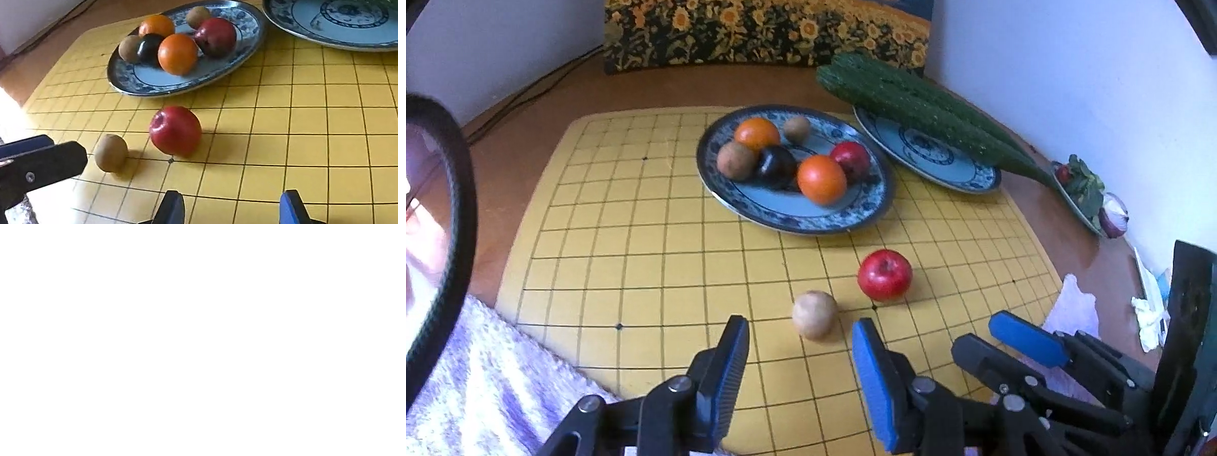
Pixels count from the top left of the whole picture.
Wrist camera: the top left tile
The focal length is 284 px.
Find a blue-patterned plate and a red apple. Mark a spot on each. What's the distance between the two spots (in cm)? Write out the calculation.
Blue-patterned plate: pixel (127, 85), depth ≈ 22.2 cm
Red apple: pixel (175, 131), depth ≈ 15.5 cm
Gap across the image ≈ 6.7 cm
Depth gap = 22.2 - 15.5 = 6.7 cm
Straight-line distance = √(gap across the image² + depth gap²) = √(6.7² + 6.7²) = 9.5 cm
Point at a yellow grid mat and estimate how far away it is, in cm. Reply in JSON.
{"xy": [348, 129], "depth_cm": 16.1}
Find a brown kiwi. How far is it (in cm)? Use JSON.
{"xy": [111, 153], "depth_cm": 16.5}
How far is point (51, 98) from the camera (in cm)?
26.3
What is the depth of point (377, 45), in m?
0.181
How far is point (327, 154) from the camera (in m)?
0.153
